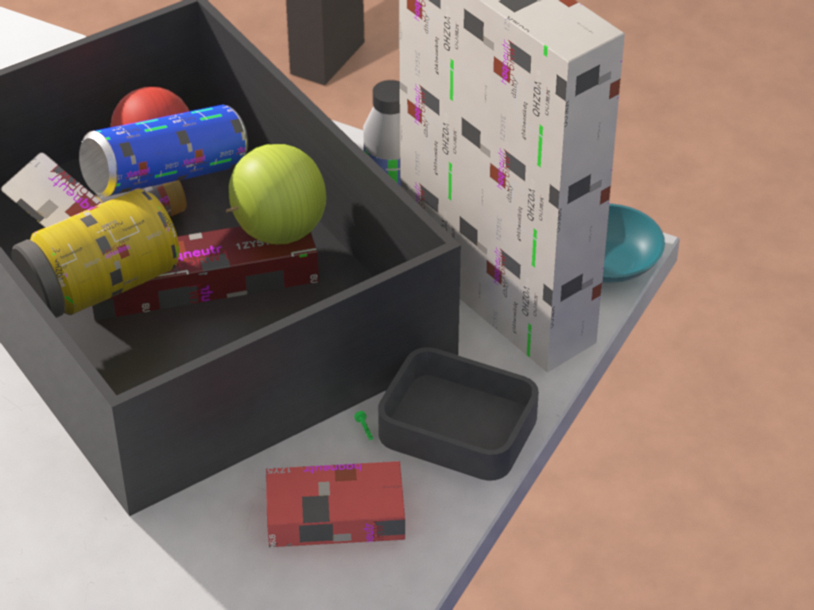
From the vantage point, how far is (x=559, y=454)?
2670 mm

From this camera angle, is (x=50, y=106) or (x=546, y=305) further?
(x=50, y=106)

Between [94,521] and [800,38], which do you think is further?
[800,38]

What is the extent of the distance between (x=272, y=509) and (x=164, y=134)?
0.336 m

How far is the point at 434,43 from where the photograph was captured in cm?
147.3

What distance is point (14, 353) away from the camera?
156.0cm

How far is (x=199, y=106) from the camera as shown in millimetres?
1799

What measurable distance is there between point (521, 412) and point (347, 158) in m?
0.253

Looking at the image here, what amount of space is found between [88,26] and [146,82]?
1690mm

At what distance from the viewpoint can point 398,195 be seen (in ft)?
5.031

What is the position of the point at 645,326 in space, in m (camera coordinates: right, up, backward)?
(0.347, -0.032, -2.847)

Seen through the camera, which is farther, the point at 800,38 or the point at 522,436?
the point at 800,38

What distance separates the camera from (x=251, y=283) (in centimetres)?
161.5

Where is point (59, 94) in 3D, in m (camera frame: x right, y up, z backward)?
(-0.302, 0.183, -1.695)

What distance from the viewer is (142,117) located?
1.663 m

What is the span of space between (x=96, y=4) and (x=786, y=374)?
1.411 metres

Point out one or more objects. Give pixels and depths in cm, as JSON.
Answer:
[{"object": "card", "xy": [48, 192], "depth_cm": 162.1}]

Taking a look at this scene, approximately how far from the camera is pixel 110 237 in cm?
152.3
